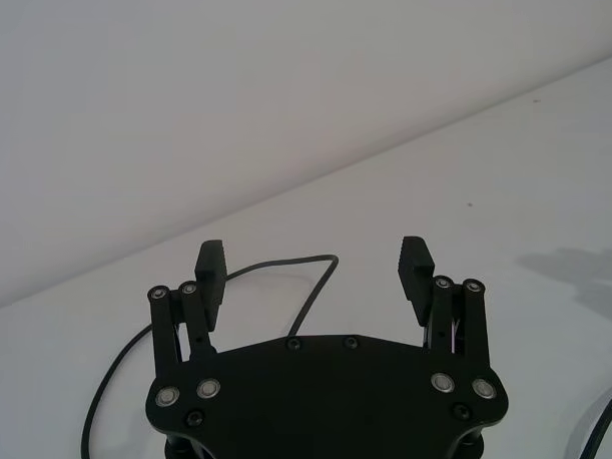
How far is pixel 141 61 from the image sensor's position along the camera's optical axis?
397 mm

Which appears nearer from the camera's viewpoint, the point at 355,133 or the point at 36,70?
the point at 36,70

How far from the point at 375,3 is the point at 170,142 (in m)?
0.312

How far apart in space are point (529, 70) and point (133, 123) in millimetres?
637

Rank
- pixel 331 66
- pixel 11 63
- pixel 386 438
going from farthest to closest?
pixel 331 66
pixel 11 63
pixel 386 438

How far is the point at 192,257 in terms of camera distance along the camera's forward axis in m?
0.479

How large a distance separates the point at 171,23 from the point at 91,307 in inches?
12.56

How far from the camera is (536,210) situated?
427 millimetres

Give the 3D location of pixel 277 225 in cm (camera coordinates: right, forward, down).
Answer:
(-3.5, 49.4, -0.4)

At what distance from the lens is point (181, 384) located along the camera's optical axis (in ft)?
0.327

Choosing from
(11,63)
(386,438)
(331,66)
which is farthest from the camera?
(331,66)

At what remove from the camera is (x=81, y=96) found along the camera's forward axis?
15.07 inches

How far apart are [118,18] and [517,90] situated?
624mm

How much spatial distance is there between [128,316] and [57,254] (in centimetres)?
10.6

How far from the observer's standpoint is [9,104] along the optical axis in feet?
1.171

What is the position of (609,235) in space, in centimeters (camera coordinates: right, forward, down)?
(29.3, 38.2, 0.5)

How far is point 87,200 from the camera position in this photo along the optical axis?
0.419 m

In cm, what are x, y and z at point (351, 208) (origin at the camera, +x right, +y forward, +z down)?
(5.7, 50.0, -2.6)

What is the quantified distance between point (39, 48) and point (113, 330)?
281mm

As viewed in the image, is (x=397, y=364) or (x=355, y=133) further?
(x=355, y=133)

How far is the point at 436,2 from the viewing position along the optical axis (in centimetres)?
53.7

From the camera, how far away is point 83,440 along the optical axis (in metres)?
0.305

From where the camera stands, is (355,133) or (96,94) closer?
(96,94)
